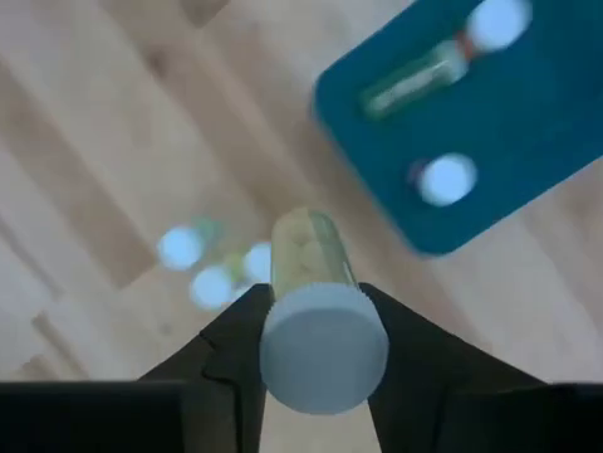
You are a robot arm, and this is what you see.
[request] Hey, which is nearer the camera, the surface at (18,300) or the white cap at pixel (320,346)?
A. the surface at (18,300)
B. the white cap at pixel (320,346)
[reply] B
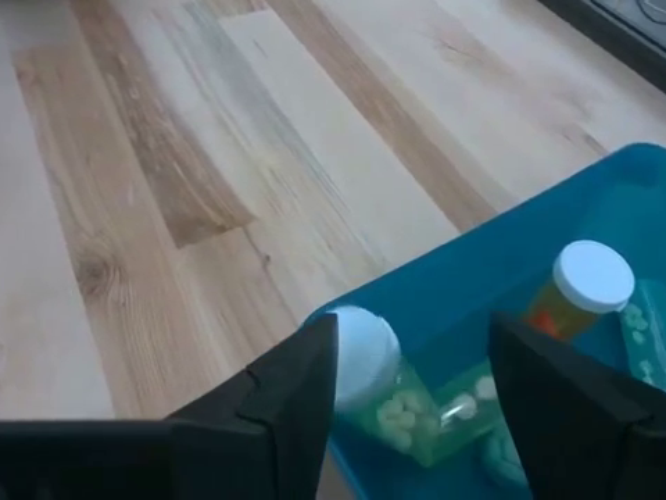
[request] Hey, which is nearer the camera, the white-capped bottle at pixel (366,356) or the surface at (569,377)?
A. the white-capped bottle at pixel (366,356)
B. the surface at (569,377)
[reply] B
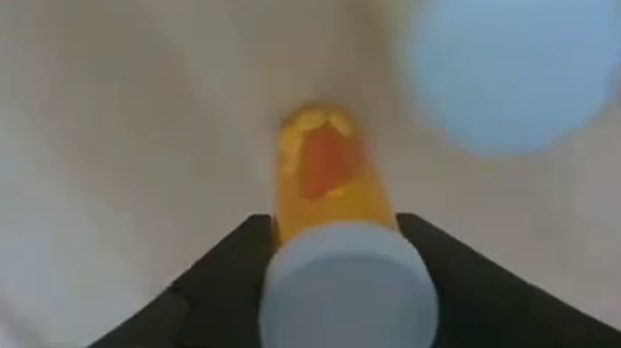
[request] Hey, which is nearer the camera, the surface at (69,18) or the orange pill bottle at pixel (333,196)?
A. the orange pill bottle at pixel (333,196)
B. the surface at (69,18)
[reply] A
